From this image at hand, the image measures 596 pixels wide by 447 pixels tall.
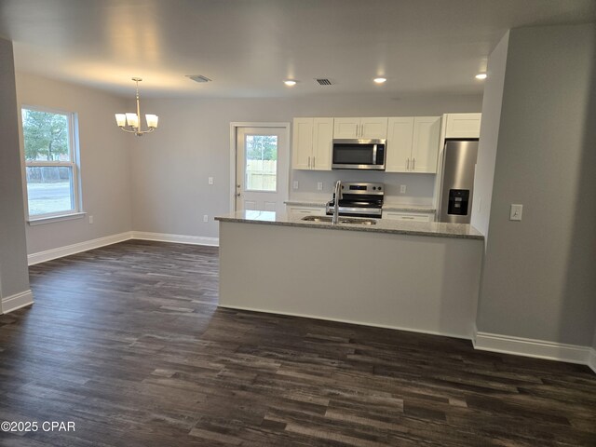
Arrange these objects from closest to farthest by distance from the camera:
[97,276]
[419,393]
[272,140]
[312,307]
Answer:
1. [419,393]
2. [312,307]
3. [97,276]
4. [272,140]

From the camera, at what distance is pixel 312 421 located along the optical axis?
2.00 metres

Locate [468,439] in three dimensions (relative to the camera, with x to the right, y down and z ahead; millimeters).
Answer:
(882, 1113, 1903)

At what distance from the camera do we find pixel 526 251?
107 inches

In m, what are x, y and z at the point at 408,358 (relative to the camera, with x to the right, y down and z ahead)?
(0.81, 1.00, 2.72)

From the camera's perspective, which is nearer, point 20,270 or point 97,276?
point 20,270

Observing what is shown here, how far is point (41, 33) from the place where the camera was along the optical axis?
2994 millimetres

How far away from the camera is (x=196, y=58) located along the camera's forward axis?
3.57 m

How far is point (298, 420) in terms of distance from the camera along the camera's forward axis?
201 cm

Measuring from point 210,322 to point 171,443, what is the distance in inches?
57.5

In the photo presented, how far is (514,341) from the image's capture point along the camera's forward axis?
2.84 meters

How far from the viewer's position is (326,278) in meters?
3.36

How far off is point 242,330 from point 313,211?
2511mm

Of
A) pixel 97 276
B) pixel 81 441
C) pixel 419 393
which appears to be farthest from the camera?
pixel 97 276

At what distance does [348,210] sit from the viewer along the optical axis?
513 centimetres

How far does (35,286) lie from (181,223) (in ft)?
8.64

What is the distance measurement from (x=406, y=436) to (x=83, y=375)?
2000 millimetres

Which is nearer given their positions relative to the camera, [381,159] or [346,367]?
[346,367]

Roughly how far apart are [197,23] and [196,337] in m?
2.40

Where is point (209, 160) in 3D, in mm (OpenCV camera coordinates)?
(-1463, -1045, 6129)

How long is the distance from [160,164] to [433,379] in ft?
18.1

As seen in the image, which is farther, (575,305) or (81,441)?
(575,305)

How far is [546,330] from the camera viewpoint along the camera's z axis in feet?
9.08
